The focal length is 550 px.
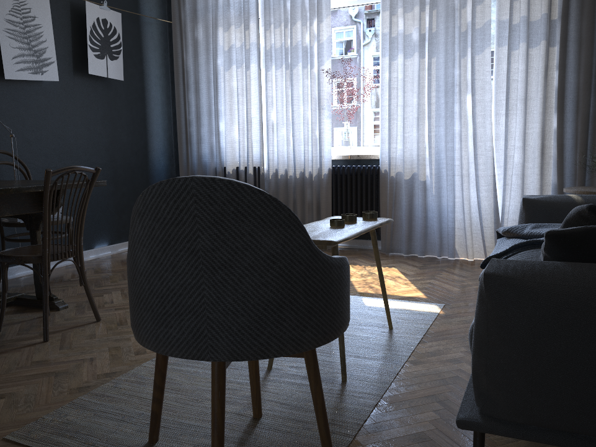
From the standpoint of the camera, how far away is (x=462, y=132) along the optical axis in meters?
4.24

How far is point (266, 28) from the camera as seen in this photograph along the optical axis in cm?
485

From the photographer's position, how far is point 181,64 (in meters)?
5.32

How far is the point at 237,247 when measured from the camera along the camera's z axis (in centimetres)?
128

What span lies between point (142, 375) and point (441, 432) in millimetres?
1161

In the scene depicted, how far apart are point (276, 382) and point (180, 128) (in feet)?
12.5

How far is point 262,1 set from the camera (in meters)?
4.88

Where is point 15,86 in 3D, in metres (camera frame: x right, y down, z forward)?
(-2.04, -0.99, 4.00)

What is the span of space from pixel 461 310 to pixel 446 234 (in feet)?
5.14

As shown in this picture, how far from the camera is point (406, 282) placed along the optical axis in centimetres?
363

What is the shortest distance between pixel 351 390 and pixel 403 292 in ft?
4.79

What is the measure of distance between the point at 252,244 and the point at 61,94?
3709 mm

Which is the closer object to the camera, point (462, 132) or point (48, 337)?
point (48, 337)

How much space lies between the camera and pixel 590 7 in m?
3.82

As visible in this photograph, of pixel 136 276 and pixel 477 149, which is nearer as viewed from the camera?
pixel 136 276

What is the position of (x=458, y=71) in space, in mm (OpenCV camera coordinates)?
(1237, -1170, 4250)

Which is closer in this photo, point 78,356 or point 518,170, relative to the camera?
point 78,356

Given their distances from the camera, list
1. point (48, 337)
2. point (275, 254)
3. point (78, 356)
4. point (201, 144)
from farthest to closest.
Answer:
point (201, 144) > point (48, 337) > point (78, 356) > point (275, 254)

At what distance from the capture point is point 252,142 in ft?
16.8

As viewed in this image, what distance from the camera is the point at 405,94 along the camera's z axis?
4.42 meters

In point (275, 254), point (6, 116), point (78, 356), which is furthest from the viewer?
point (6, 116)

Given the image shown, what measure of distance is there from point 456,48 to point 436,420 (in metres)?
3.27

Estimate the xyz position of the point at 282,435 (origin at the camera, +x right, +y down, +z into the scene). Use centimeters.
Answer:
(-5, 65, 167)
